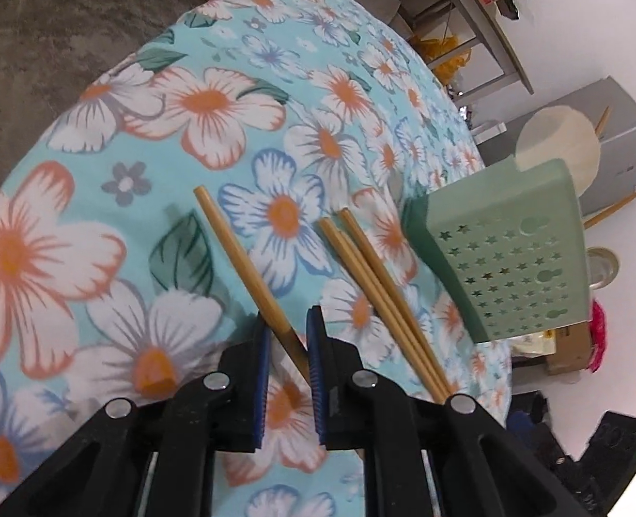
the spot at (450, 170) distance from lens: 357 millimeters.
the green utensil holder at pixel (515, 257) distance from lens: 216 millimeters.
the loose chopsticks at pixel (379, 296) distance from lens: 178 millimeters.
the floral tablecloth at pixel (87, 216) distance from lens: 83 millimeters.
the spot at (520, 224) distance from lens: 195 millimeters.
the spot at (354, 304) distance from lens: 163 millimeters.
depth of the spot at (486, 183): 210 millimeters.
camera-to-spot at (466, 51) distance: 1472 millimeters.
